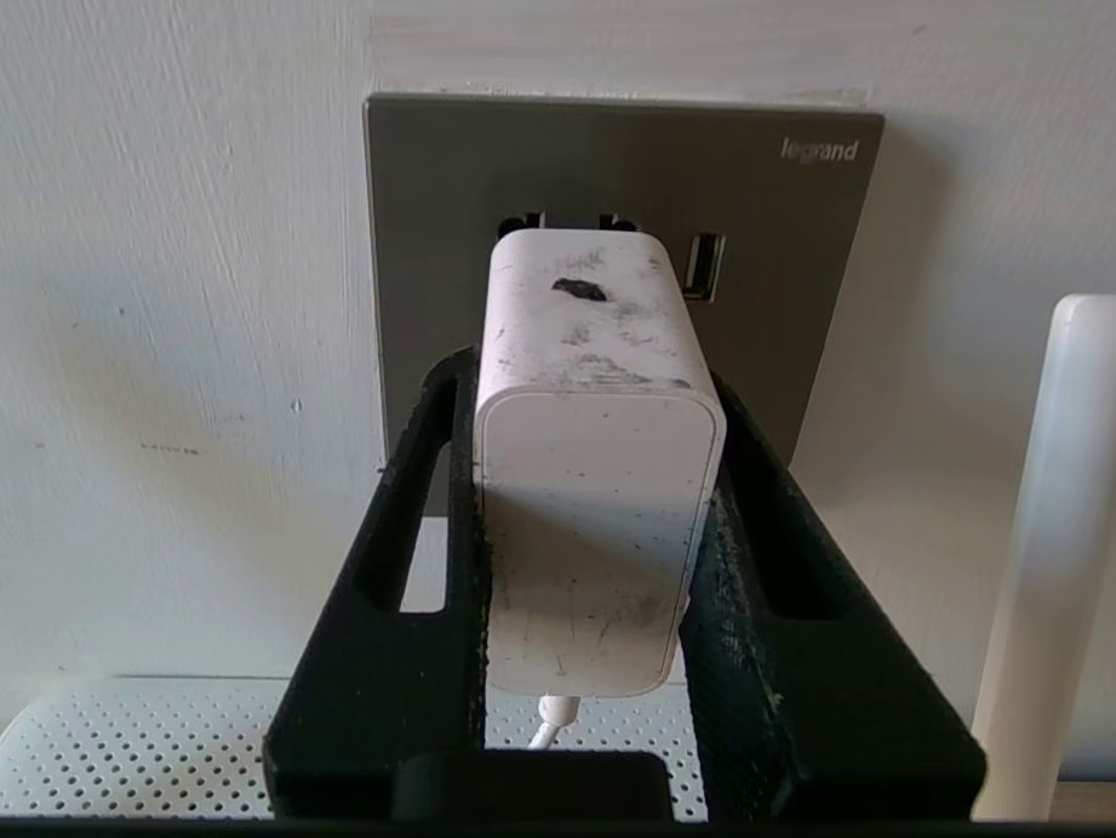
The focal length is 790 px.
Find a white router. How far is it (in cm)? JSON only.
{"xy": [119, 742], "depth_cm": 19.8}
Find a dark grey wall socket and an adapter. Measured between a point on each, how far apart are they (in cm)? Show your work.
Dark grey wall socket: pixel (772, 245), depth ≈ 14.5 cm
Adapter: pixel (597, 486), depth ≈ 9.7 cm
Offset across the image ≈ 5.5 cm
Depth offset = 14.5 - 9.7 = 4.8 cm
Straight-line distance = √(offset across the image² + depth offset²) = √(5.5² + 4.8²) = 7.3 cm
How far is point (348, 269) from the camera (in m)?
0.156
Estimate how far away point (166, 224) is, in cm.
15.1
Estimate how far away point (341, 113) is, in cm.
14.1
